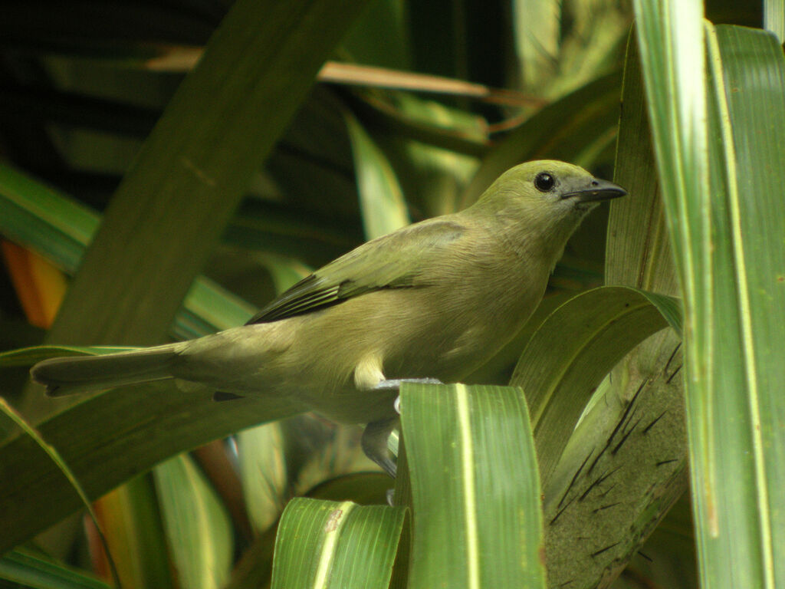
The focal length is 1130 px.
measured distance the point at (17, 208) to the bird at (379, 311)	13.1 cm
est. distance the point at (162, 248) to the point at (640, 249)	14.1 cm
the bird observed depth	30.7 cm
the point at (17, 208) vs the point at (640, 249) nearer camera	the point at (640, 249)
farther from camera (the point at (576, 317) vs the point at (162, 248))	the point at (162, 248)
